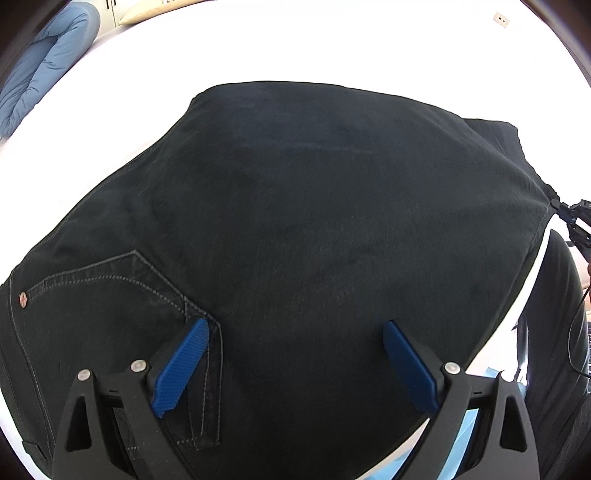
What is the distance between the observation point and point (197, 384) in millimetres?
102

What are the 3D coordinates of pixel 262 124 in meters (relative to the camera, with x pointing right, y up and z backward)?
(-0.026, 0.098, -0.151)

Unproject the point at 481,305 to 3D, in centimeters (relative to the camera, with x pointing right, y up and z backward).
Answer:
(12.6, -3.5, -11.4)

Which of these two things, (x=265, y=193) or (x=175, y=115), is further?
(x=175, y=115)

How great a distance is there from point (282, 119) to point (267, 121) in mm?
11

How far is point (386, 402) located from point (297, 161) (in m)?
0.156

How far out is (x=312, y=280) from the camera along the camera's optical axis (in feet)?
0.389

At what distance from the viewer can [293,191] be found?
133mm

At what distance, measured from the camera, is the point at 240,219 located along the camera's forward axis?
0.129 m

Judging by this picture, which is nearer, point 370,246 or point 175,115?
point 370,246

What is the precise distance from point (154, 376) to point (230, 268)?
7.2 cm

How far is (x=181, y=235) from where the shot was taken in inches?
5.04

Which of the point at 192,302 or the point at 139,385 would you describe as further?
the point at 192,302

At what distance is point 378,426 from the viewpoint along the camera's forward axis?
0.307 feet

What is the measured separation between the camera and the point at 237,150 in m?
0.141

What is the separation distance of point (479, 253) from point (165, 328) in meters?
0.215

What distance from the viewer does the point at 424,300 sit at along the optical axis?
116 mm
